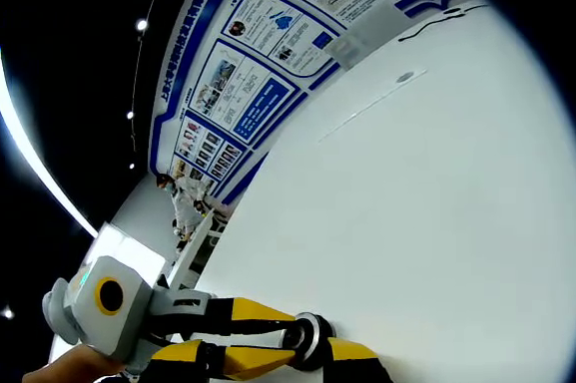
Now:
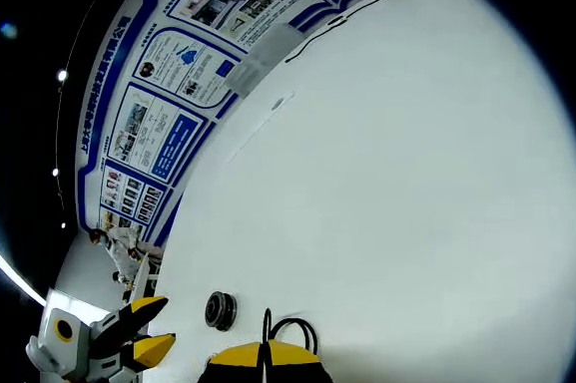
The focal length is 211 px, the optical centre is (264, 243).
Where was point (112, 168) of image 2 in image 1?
[192, 119]
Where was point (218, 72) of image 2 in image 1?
[314, 42]
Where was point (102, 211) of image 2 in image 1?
[175, 159]
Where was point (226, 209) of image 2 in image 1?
[331, 187]
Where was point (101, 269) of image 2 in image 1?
[161, 214]
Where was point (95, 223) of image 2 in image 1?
[165, 169]
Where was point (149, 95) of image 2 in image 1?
[238, 53]
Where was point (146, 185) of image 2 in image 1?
[225, 141]
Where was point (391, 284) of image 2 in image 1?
out of view
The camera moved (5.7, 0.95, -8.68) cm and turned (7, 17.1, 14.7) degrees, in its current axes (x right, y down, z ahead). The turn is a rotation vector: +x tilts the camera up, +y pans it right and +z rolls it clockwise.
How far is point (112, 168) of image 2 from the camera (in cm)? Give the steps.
Match in image 1: (192, 119)
Lens distortion: too large to triangulate
Depth by eye ≈ 229.5 cm
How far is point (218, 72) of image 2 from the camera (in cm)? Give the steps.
Match in image 1: (314, 42)
Lens distortion: too large to triangulate
Depth by eye ≈ 150.7 cm
